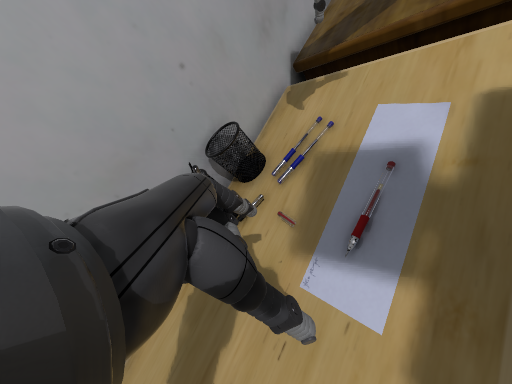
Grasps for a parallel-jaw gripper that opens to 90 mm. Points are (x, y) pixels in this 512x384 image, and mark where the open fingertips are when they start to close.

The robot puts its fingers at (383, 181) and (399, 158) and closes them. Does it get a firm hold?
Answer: Yes

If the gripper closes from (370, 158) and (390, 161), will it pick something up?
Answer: No

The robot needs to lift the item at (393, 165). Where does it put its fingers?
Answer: [[377, 168], [403, 172]]

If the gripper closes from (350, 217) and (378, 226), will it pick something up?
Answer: Yes

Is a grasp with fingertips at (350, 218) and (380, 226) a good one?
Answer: Yes

